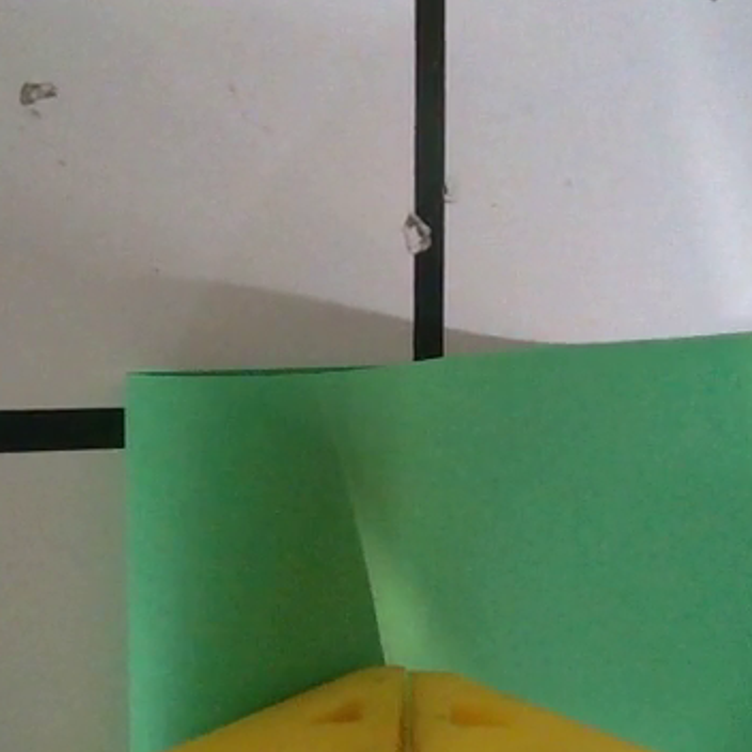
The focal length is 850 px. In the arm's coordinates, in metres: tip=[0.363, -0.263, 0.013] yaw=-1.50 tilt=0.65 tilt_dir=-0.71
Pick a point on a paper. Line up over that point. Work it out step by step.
Paper: pixel (550, 522)
Going straight down, the gripper lands at: (389, 701)
Offset right in the image ≈ 0.021 m
Offset up in the image ≈ 0.020 m
Image right, in the arm's axes = (cos(yaw), sin(yaw)) = (cos(-1.50), sin(-1.50)) = (0.071, -0.997)
Image up, in the arm's axes = (-sin(yaw), cos(yaw)) = (0.997, 0.071)
Move = offset right × image right + offset up × image up = 0.021 × (0.071, -0.997) + 0.020 × (0.997, 0.071) = (0.021, -0.020) m
Target = tip + move = (0.363, -0.263) + (0.021, -0.020) = (0.384, -0.283) m
Distance to move = √(0.021² + (-0.020)²) = 0.029 m
Lined up already (within 0.02 m)? 0.029 ≥ 0.02, so no
